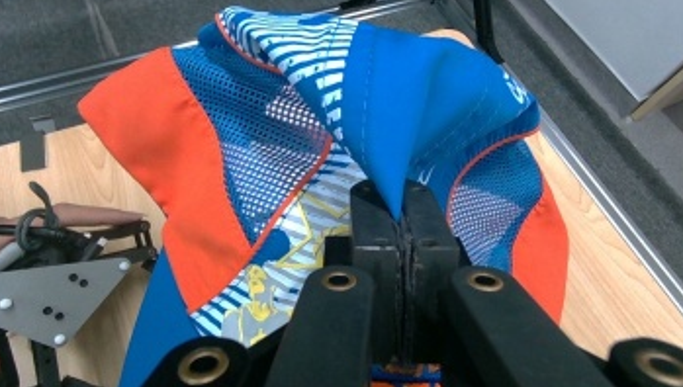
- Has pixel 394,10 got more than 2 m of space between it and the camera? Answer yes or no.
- No
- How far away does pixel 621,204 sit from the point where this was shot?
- 1.22 m
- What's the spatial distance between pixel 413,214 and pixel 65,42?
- 1.49 m
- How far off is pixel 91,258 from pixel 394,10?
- 1.44 m
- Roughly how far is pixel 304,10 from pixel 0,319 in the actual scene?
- 1.38 m
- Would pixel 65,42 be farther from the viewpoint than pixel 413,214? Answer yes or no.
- Yes
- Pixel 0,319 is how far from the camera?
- 0.23 m
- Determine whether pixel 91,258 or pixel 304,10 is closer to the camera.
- Pixel 91,258
